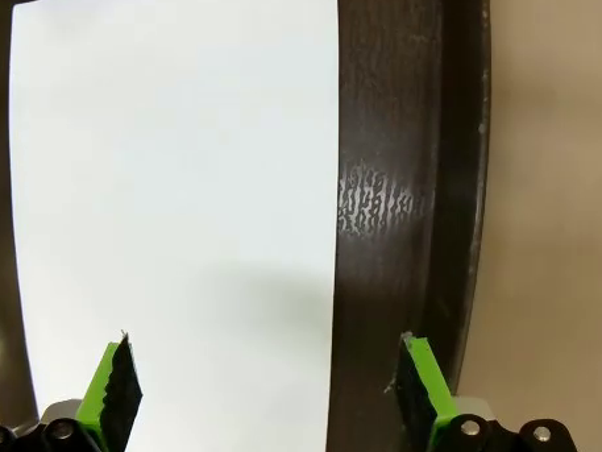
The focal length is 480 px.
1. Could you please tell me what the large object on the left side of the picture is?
It is a flat, plain white sheet that looks like paper.
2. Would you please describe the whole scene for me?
A plain white sheet lies on a dark brown, wood-grained surface, which has a shiny reflection near the middle of the picture. Beyond the raised dark edge on the right is a plain tan area. Two gripper fingers with bright green and black parts reach in from the bottom of the view.
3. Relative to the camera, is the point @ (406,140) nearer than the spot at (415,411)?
Nope
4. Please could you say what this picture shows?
The picture shows a gripper's view looking down at a blank white sheet on a dark brown surface, with a tan area off to the right.
